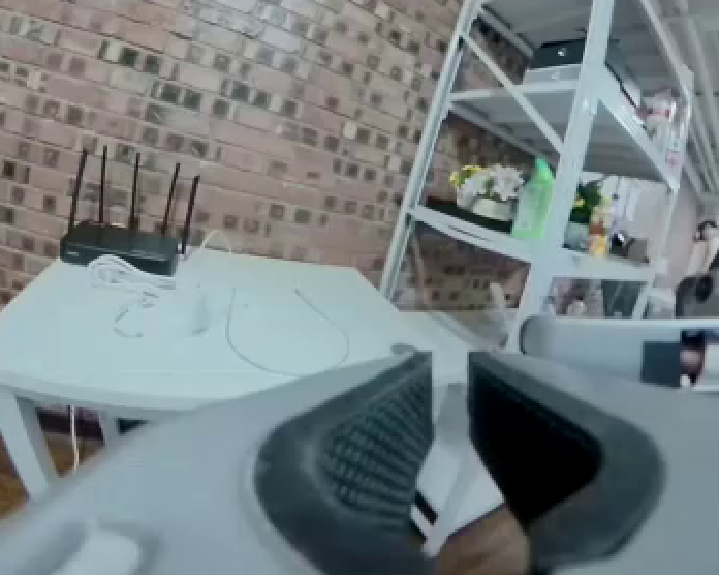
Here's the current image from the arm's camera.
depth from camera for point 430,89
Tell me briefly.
Roughly 91.5 centimetres.
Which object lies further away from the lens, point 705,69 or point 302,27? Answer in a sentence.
I think point 705,69.
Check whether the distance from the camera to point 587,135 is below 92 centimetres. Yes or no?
Yes
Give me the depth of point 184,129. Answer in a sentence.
Its depth is about 74.0 centimetres.
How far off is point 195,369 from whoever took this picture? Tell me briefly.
Roughly 45.5 centimetres.
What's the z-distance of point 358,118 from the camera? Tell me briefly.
Roughly 88.3 centimetres from the viewpoint.
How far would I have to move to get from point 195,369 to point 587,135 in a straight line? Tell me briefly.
Somewhere around 81.0 centimetres.
